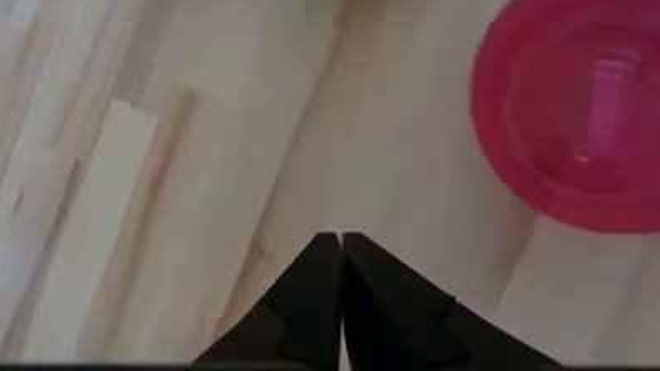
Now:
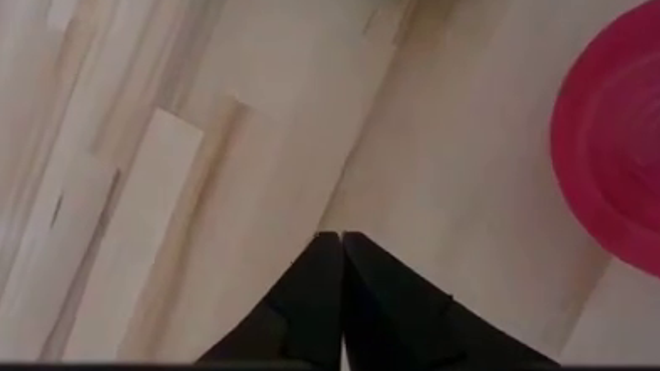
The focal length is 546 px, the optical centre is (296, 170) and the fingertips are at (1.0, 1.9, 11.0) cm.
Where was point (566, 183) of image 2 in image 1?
[488, 147]
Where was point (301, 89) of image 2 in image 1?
[249, 74]
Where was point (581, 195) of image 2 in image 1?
[504, 159]
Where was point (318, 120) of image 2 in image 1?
[265, 102]
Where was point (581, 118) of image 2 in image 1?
[504, 89]
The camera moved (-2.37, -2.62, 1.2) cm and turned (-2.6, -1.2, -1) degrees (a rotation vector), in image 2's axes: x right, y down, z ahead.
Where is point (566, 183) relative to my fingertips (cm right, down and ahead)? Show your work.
Same point in image 1: (488, 147)
Lens distortion: small
Corrected for the turn = (488, 147) rotated by (2.6, 1.2, 1) degrees = (502, 125)
Shift in x = 502 - 566 = -64 px
Pixels from centre = 502 - 296 = 206 px
Depth = (focal length * move right - pixels from centre * move ahead) / shift = (546 * (-2.37) - 206 * 1.2) / (-64) = (-1294.02 - 247.2) / (-64) = -1541.22 / (-64) = 24.1 cm
Right of the camera = (x - centre x) * depth / focal length = (566 - 296) * 24.1 / 546 = 11.9 cm
Down from the camera = (y - centre y) * depth / focal length = (183 - 170) * 24.1 / 546 = 0.6 cm
From the fingertips = (right, down, depth) - fingertips = (11.9, 0.6, 24.1) - (1.0, 1.9, 11.0) = (10.9, -1.3, 13.1) cm
Between the fingers? no
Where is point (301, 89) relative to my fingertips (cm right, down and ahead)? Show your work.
Same point in image 1: (249, 74)
Lens distortion: small
Corrected for the turn = (249, 74) rotated by (2.6, 1.2, 1) degrees = (262, 48)
Shift in y = 48 - 89 = -41 px
Pixels from centre = 48 - 170 = -122 px
Depth = (focal length * move down - pixels from centre * move ahead) / shift = (546 * (-2.62) - (-122) * 1.2) / (-41) = (-1430.52 - (-146.4)) / (-41) = -1284.12 / (-41) = 31.3 cm
Right of the camera = (x - centre x) * depth / focal length = (301 - 296) * 31.3 / 546 = 0.3 cm
Down from the camera = (y - centre y) * depth / focal length = (89 - 170) * 31.3 / 546 = -4.6 cm
From the fingertips = (right, down, depth) - fingertips = (0.3, -4.6, 31.3) - (1.0, 1.9, 11.0) = (-0.7, -6.5, 20.3) cm
Between the fingers? no
